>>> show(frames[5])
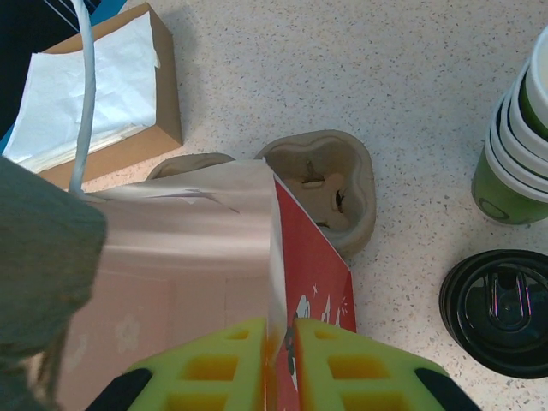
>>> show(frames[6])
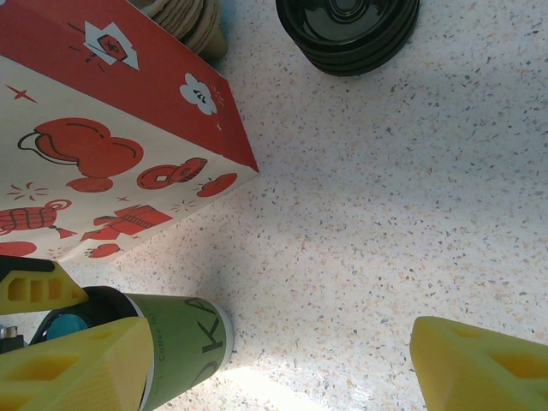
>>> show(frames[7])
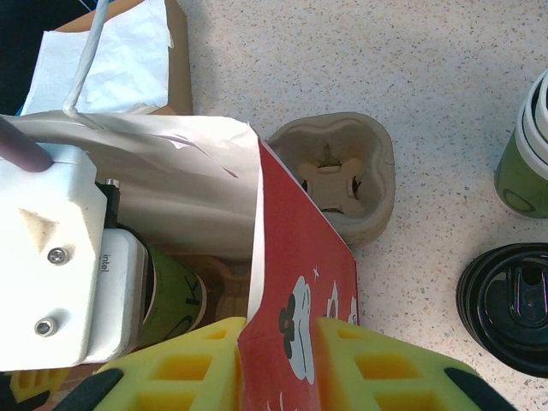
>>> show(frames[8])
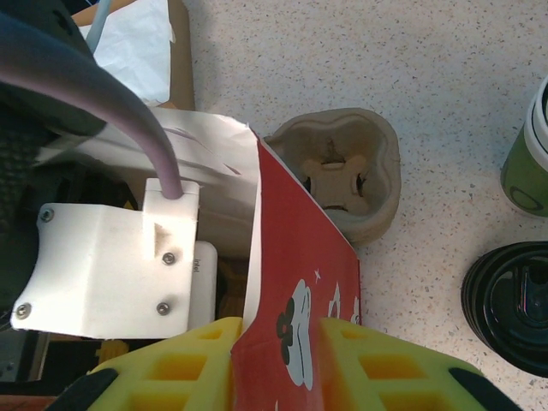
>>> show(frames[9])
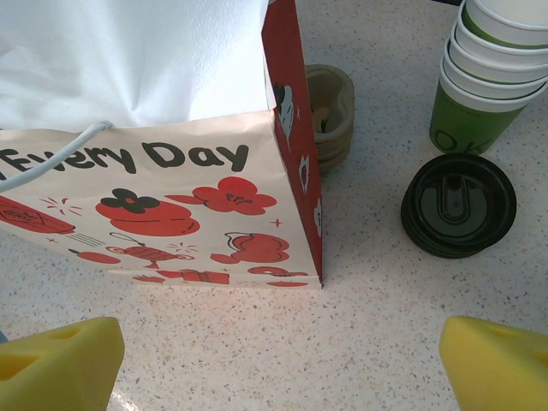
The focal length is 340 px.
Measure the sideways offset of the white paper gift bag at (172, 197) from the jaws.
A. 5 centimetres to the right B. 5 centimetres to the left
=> B.
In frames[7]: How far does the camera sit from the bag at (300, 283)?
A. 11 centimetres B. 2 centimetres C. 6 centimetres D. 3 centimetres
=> A.
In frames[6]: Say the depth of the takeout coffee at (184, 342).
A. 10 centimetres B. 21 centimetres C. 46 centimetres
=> B.
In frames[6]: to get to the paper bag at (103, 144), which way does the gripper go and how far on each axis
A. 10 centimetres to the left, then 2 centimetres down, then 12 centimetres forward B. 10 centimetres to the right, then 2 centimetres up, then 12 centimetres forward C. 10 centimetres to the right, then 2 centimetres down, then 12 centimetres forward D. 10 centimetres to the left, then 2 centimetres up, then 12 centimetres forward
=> D.
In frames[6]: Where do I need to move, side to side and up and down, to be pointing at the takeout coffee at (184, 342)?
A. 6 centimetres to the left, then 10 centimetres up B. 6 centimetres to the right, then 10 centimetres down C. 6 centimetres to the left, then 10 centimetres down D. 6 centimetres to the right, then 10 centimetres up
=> C.
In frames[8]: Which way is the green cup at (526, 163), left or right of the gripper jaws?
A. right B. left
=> A.
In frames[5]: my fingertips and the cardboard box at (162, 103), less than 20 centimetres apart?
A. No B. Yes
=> A.
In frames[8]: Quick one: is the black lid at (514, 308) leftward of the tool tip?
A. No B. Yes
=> A.
